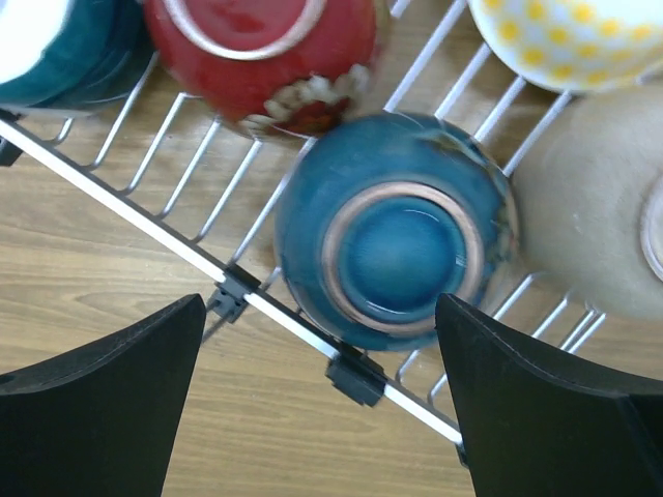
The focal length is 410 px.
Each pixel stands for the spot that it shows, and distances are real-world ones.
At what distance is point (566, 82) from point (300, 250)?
0.495 ft

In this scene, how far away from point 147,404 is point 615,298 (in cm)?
18.6

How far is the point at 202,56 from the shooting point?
0.502 feet

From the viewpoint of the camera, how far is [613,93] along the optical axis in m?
0.185

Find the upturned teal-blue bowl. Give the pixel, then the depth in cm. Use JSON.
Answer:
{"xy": [399, 254], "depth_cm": 15.7}

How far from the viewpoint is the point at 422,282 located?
6.26 inches

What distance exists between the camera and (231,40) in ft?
0.486

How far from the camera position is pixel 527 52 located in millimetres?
188

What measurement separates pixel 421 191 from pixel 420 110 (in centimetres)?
11.7

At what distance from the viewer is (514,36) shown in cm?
18.6

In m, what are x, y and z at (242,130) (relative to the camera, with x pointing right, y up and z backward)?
(-0.044, 0.058, -0.195)

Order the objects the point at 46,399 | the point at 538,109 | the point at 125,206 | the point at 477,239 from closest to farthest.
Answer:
the point at 46,399
the point at 477,239
the point at 125,206
the point at 538,109

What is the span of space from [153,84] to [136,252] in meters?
0.113

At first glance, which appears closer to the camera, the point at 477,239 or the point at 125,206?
the point at 477,239

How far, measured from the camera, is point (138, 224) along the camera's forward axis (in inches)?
8.22

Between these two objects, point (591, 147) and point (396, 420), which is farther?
point (396, 420)

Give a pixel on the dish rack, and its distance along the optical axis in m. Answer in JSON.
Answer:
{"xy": [104, 192], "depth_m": 0.206}

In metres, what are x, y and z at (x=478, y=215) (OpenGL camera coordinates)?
(0.056, 0.014, -0.158)

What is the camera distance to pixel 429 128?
173 mm
